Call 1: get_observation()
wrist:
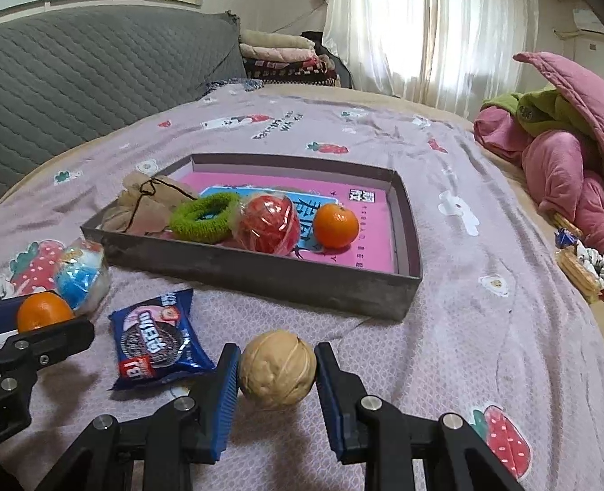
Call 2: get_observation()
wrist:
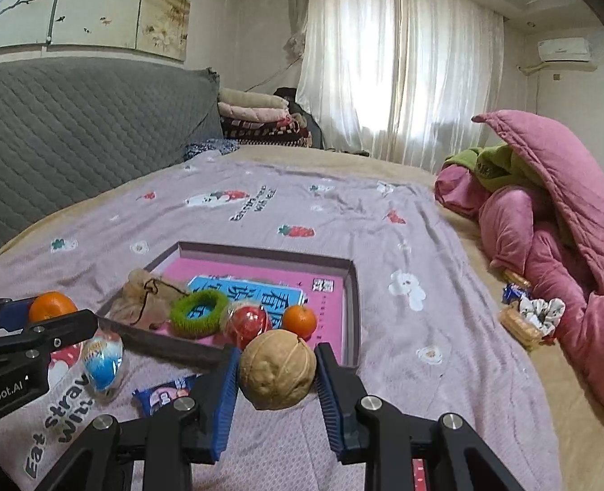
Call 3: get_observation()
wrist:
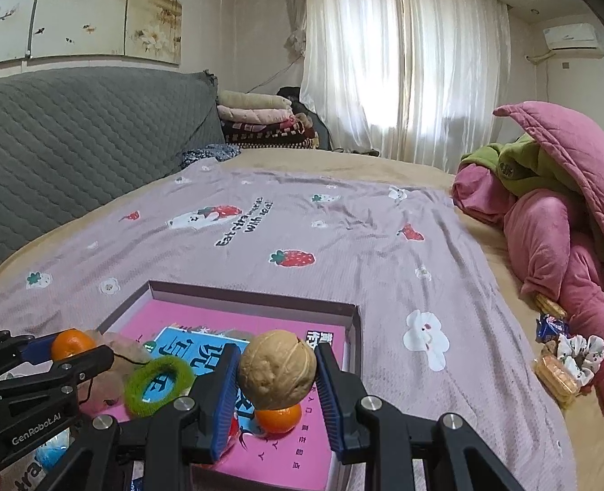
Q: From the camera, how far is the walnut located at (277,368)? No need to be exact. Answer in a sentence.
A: Measured from the camera, the walnut located at (277,368) is 9 cm away.
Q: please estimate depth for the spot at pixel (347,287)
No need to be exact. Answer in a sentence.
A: In camera coordinates, the spot at pixel (347,287) has a depth of 42 cm.
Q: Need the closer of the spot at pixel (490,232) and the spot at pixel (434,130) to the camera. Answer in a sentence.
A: From the camera's viewpoint, the closer of the spot at pixel (490,232) and the spot at pixel (434,130) is the spot at pixel (490,232).
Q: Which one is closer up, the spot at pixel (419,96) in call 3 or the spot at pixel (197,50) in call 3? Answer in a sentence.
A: Looking at the spot at pixel (419,96) in call 3 and the spot at pixel (197,50) in call 3, the camera sits closer to the spot at pixel (197,50) in call 3.
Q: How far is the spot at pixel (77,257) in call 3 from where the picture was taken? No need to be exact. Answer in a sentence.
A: Along the camera's viewing axis, the spot at pixel (77,257) in call 3 is 45 cm out.
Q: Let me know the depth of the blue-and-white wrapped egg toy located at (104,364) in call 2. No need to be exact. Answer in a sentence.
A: From the lens, the blue-and-white wrapped egg toy located at (104,364) in call 2 is about 19 cm away.
